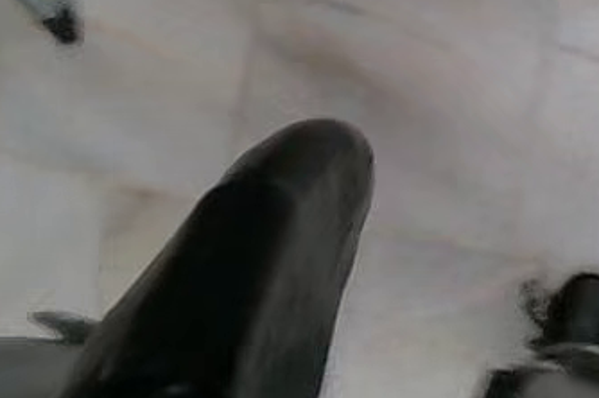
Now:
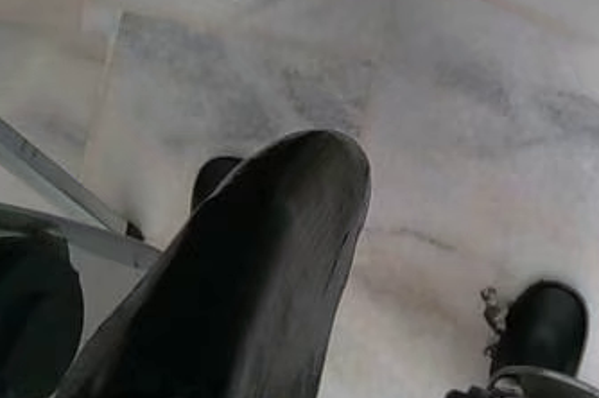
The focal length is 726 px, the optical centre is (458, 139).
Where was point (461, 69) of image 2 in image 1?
out of view
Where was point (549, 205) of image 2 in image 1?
out of view
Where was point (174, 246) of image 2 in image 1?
on the gripper
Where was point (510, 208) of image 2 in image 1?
out of view
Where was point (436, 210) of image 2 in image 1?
out of view
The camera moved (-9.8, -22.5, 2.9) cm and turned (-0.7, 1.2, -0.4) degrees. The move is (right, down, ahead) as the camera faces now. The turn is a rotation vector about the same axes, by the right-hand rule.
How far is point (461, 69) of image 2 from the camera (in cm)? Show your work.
Same point in image 1: out of view, so can't triangulate
Depth by eye ≈ 64.9 cm
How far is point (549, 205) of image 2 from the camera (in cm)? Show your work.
Same point in image 1: out of view, so can't triangulate
Depth by eye ≈ 63.3 cm
